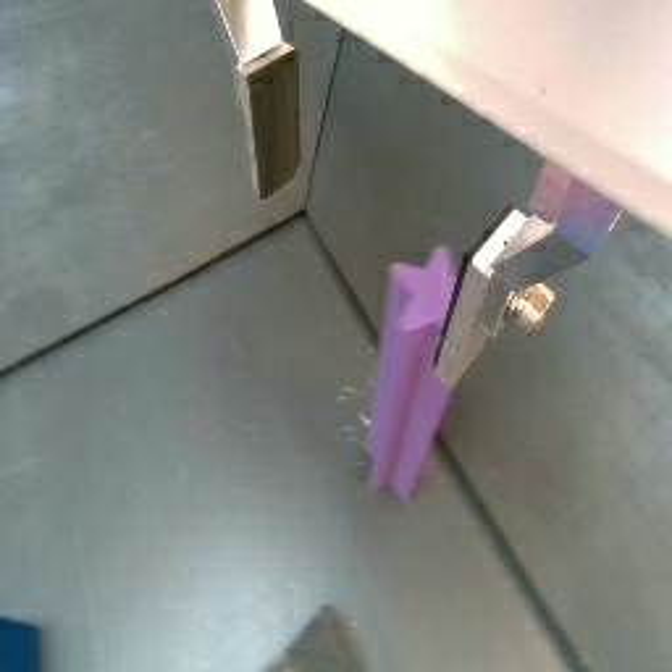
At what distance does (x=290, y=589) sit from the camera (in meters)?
0.269

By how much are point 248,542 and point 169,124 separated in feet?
0.876

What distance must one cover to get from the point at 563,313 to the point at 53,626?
358 millimetres

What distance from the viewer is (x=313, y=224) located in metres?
0.411

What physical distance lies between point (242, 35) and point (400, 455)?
20.3 cm

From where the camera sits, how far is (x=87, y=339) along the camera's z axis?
35.1 cm

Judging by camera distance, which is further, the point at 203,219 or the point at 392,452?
the point at 203,219

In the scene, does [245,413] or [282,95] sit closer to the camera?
[282,95]

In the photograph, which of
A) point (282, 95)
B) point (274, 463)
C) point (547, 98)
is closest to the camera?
point (547, 98)

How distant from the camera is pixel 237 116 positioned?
374 mm

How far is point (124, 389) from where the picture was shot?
0.331 m

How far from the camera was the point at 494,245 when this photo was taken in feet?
0.364

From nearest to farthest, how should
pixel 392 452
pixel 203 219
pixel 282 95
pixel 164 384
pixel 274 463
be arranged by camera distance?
1. pixel 282 95
2. pixel 392 452
3. pixel 274 463
4. pixel 164 384
5. pixel 203 219

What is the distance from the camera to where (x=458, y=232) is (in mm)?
309

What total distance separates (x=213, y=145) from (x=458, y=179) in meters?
0.214

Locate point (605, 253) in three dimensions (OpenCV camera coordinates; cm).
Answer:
(17.1, -4.0, 25.2)

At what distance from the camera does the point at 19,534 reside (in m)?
0.282

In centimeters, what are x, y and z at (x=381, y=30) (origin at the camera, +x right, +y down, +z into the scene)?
(1.1, -4.6, 8.1)

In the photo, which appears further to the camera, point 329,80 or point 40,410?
point 329,80

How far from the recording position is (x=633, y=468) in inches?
9.24

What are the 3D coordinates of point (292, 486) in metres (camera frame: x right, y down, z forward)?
(-0.026, 0.081, 0.299)

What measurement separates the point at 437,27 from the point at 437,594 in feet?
0.858

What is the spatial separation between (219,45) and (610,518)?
15.66 inches
